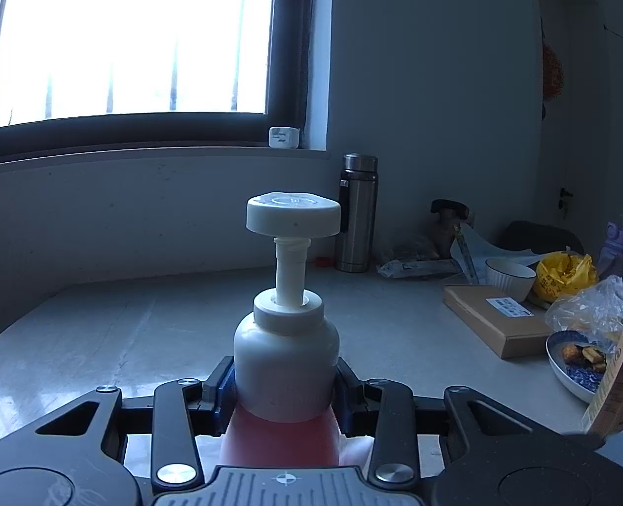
Query: Out of the spot at x=182, y=310 and the spot at x=340, y=38, which is closer in?
Result: The spot at x=182, y=310 is nearer the lens.
Query: Does the spot at x=139, y=19 appear closer to the camera than the spot at x=286, y=447 in this picture? Yes or no?
Result: No
Query: How far from the camera would you say the spot at x=129, y=283 is (cm)? Round it.
Result: About 71 centimeters from the camera.
Query: how far is the spot at x=129, y=283 from the spot at x=286, y=447 in real life
(in cm) Round it.
Result: 71 centimeters or so.
Query: Is the spot at x=50, y=261 nearer to the camera than the spot at x=8, y=419, or the other way round?
Result: The spot at x=8, y=419 is closer.
